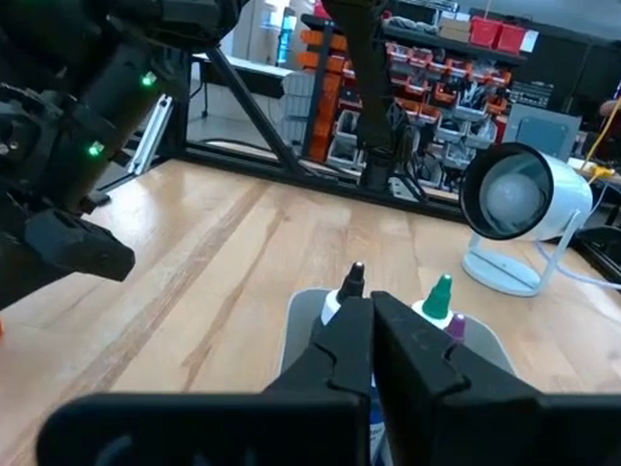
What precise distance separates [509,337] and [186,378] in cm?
31.4

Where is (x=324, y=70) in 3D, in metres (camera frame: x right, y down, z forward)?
(0.083, -0.958, 2.482)

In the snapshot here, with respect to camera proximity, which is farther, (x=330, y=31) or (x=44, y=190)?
(x=330, y=31)

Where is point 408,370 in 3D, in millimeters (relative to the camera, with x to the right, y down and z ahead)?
(17, 24, 71)

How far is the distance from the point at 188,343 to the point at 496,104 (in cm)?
216.4

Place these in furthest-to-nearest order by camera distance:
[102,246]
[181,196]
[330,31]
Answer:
1. [330,31]
2. [181,196]
3. [102,246]

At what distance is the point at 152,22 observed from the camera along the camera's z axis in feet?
0.877

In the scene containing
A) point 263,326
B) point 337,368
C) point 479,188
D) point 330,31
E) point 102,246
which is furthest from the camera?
point 330,31

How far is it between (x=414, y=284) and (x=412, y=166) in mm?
310

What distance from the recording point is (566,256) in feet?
2.132

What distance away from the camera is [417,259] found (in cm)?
55.0

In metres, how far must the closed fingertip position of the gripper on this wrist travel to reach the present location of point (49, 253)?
0.190

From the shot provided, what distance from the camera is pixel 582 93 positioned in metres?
3.590

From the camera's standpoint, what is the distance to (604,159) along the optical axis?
2.296m

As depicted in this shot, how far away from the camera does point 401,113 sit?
66.7cm

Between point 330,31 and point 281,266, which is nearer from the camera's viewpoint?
point 281,266

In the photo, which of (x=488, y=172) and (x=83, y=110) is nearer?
(x=83, y=110)

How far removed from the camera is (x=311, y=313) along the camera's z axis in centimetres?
28.3

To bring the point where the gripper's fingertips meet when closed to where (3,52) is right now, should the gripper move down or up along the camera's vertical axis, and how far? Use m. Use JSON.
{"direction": "up", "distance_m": 0.114}

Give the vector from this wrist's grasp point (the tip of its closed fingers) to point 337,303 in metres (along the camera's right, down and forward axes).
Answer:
(0.000, 0.020, 0.128)

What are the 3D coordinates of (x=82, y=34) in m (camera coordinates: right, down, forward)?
(-0.129, -0.113, 0.243)

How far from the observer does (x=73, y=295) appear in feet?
1.177

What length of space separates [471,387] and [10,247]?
271mm

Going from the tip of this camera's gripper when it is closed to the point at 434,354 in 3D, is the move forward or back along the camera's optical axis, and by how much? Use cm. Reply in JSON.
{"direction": "back", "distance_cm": 3.9}

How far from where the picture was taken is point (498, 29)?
1.982m

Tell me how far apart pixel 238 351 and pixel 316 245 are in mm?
223

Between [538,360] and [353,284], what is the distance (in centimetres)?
26.9
